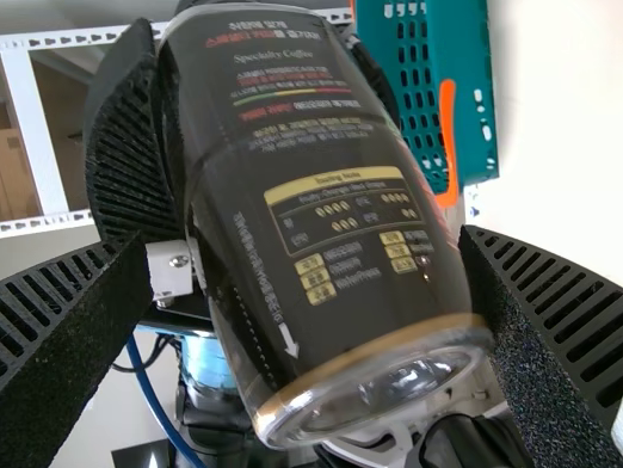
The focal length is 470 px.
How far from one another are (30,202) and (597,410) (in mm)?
1257

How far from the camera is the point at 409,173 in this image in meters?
0.115

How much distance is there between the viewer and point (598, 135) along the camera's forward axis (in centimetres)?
35.4

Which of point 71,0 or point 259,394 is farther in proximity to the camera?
point 71,0

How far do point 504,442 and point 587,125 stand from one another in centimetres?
28.2

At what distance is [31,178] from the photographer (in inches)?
43.61

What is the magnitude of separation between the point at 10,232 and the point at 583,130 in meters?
1.154

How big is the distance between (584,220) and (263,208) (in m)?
0.377

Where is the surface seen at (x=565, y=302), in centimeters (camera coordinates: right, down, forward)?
(4.5, 1.2, 8.1)

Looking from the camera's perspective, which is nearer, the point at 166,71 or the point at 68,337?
the point at 68,337

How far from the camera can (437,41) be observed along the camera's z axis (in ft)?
1.478

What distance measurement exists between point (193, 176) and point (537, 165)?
1.334 ft

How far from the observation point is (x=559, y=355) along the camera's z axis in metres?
0.072

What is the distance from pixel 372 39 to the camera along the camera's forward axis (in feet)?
2.285

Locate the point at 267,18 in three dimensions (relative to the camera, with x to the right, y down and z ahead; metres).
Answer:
(-0.011, -0.057, 0.125)

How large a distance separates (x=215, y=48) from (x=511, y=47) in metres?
0.400

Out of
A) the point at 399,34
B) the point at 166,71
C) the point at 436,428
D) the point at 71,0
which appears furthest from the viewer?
the point at 71,0

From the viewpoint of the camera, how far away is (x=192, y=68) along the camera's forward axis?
0.437 feet

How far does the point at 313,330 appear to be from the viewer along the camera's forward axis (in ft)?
0.297

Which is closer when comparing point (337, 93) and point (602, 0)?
point (337, 93)

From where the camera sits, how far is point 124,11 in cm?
118.8

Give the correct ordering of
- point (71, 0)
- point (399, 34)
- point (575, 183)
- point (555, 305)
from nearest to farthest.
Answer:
point (555, 305)
point (575, 183)
point (399, 34)
point (71, 0)

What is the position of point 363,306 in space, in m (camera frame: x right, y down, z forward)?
(0.010, 0.014, 0.090)
